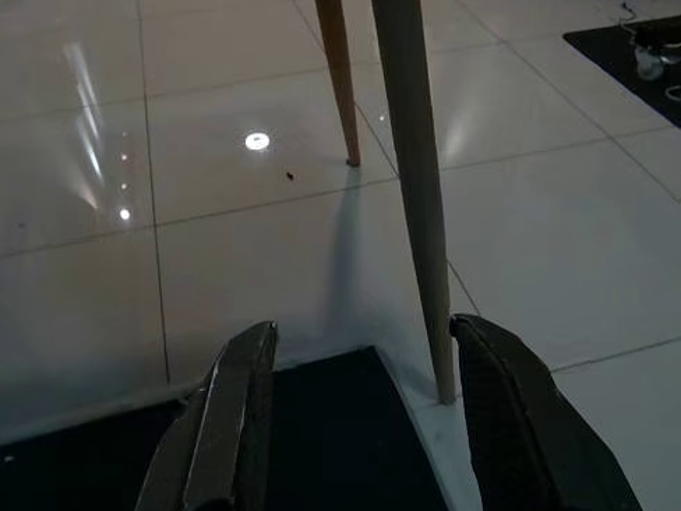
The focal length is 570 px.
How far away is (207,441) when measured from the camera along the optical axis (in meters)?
0.07

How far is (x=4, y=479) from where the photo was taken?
2.690 feet

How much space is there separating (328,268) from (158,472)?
1.03m

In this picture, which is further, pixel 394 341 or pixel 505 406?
pixel 394 341

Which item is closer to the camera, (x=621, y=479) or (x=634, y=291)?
(x=621, y=479)

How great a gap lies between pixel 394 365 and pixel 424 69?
0.53 meters

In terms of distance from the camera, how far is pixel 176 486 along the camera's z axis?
6.9cm

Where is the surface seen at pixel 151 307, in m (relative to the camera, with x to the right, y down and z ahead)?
(-0.347, 0.096, 1.041)

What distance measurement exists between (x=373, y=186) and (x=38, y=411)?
78.0 cm

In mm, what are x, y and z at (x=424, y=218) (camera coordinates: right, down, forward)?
(99, -44, 679)

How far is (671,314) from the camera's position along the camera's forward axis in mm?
1030

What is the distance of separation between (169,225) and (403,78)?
2.459ft

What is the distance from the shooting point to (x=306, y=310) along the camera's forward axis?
1034 millimetres

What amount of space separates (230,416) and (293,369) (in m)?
0.89

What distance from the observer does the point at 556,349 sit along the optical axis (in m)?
0.98

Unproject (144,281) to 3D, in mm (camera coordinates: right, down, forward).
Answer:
(-375, 49, 1085)

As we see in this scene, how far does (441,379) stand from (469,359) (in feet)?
2.60

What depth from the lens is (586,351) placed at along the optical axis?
0.98 meters

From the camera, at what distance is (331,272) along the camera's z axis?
1099mm

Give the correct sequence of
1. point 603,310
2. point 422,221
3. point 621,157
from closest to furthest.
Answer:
point 422,221, point 603,310, point 621,157

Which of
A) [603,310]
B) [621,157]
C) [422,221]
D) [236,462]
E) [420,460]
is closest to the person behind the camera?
[236,462]

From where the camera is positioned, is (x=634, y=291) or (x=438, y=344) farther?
(x=634, y=291)

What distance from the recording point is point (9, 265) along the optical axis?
1115 mm
